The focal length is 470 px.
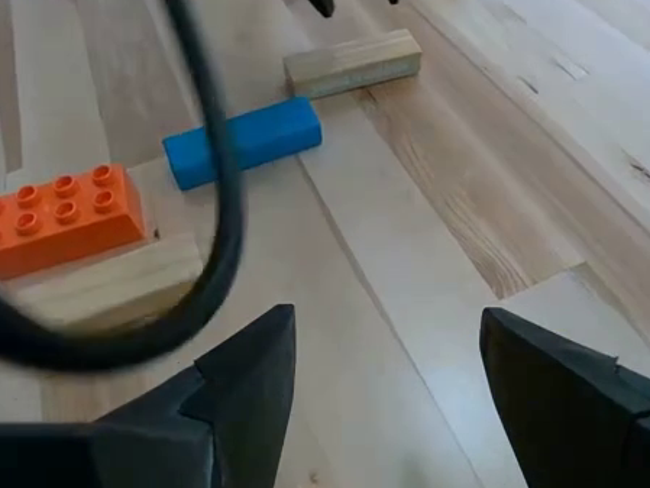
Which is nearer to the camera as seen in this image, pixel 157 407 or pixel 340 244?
pixel 157 407

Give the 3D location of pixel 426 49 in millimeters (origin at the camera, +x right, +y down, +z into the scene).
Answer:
(62, -119, 284)

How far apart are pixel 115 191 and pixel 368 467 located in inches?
6.08

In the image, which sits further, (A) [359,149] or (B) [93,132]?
(B) [93,132]

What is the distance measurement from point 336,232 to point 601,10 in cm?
24.2

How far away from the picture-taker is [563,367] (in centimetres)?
7.0

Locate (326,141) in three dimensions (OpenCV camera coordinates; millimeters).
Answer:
(1, -54, 246)

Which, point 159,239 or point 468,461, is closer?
point 468,461

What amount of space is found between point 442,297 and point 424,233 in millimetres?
32

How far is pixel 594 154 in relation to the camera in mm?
225

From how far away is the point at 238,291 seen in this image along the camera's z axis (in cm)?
19.9

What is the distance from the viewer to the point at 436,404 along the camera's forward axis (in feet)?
0.543

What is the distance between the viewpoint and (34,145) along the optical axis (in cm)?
26.3

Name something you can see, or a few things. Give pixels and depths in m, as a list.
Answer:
- tan block [353, 64]: 0.257 m

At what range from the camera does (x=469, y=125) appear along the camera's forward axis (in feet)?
0.799

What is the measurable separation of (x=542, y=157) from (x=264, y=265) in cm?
14.5

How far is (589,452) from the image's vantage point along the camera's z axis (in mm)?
62

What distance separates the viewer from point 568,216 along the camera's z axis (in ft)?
0.676
